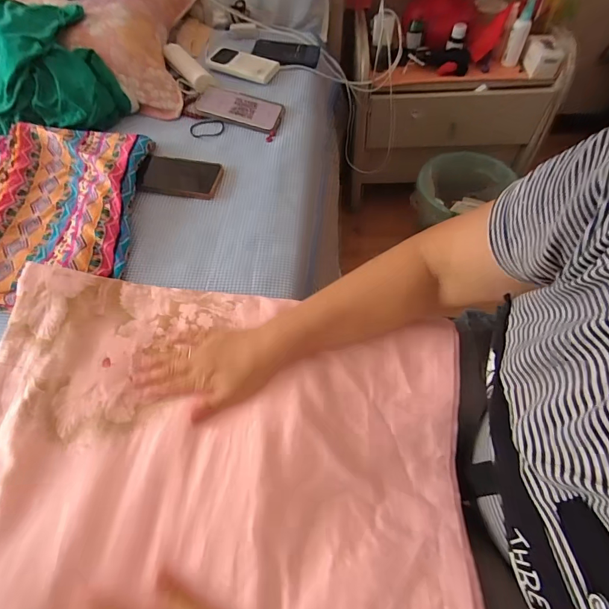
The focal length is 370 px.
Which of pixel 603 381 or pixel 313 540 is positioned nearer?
pixel 603 381

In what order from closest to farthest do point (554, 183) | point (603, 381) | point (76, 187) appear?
point (603, 381) → point (554, 183) → point (76, 187)

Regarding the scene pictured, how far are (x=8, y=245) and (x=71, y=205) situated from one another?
0.107 m

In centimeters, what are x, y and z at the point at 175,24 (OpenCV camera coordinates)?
(-29.4, -63.9, 83.3)

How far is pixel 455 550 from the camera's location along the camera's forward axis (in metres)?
0.368

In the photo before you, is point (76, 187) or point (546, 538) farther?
point (76, 187)

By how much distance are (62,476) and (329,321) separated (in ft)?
1.065

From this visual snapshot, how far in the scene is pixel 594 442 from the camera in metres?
0.232

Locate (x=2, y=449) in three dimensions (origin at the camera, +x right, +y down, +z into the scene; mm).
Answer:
(-321, 154, 397)

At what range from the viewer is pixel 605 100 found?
1.305m

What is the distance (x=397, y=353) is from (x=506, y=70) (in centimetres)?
88.1

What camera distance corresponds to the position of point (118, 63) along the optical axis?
0.670 m

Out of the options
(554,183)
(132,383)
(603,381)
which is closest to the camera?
(603,381)

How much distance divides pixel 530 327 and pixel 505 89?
873 millimetres

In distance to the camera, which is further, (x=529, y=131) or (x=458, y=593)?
(x=529, y=131)

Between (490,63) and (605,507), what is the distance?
106.5cm

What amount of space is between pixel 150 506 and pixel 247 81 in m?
0.770

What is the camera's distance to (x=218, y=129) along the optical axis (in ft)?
2.299

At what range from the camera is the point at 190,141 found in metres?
0.679

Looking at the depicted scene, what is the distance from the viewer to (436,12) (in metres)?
0.944

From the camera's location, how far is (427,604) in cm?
33.7

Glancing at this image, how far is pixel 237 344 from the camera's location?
442 mm

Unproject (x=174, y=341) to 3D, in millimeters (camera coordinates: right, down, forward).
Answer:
(-169, 47, 481)
